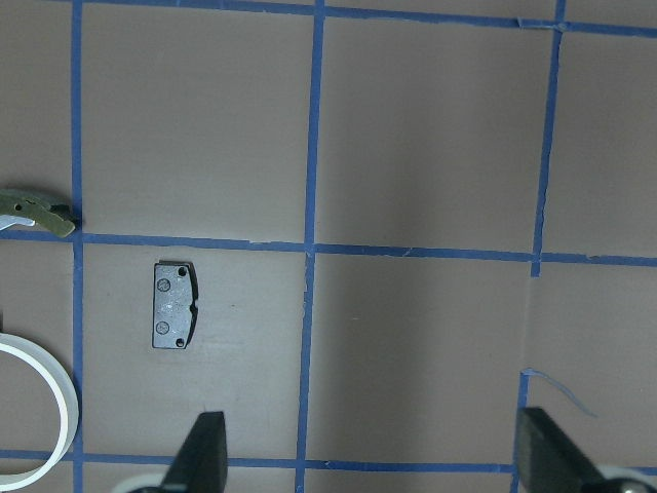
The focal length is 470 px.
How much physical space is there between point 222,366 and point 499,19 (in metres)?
0.461

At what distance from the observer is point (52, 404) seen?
0.505m

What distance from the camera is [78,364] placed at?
0.503 m

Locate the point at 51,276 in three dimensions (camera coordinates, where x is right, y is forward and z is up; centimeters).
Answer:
(-29.2, 49.3, -3.2)

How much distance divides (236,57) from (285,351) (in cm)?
30.9

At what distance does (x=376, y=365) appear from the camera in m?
0.514

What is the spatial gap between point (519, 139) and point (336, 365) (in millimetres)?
307

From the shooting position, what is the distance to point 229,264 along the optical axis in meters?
0.498

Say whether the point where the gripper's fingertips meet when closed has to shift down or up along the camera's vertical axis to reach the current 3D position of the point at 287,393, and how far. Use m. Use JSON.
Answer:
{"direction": "down", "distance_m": 0.102}

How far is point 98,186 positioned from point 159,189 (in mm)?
62

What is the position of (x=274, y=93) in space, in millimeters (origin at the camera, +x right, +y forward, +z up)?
(-59, 482, 154)

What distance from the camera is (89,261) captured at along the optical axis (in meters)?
0.493

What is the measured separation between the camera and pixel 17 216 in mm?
459

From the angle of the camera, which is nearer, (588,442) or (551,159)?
(551,159)

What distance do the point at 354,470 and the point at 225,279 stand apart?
0.255m

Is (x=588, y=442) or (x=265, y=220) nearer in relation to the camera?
(x=265, y=220)

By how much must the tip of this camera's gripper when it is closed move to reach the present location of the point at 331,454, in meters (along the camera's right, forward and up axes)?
(-0.014, 0.362, -0.171)

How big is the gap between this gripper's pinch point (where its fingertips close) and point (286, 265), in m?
0.347

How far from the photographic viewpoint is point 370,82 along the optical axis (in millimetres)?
484

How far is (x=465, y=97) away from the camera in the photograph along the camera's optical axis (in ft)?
1.604

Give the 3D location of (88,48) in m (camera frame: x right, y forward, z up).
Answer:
(-0.243, 0.472, 0.196)

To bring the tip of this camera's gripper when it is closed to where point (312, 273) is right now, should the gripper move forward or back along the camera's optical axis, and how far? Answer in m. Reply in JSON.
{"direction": "forward", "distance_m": 0.342}

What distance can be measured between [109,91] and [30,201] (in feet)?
0.434

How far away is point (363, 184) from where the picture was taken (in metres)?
0.494

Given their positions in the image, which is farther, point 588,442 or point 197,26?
point 588,442
